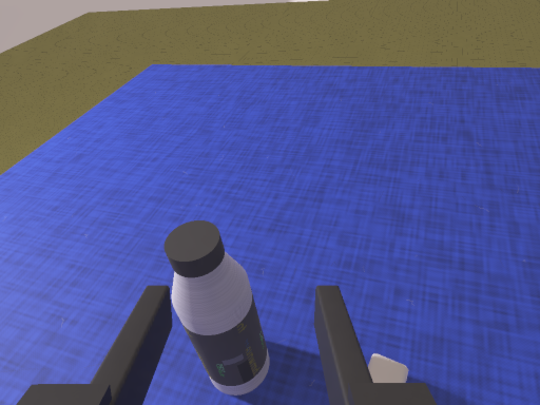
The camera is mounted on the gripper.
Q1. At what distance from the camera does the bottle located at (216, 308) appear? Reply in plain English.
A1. That's 21.1 cm.

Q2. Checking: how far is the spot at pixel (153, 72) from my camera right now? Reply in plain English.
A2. Looks like 78.9 cm.

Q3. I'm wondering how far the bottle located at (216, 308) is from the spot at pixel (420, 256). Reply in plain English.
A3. It comes to 21.3 cm.

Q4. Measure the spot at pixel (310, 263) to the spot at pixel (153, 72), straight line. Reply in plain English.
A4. Roughly 60.8 cm.

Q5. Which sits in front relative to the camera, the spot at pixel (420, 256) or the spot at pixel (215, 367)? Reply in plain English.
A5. The spot at pixel (215, 367), it seems.

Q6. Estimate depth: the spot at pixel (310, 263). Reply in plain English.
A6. Its depth is about 35.6 cm.

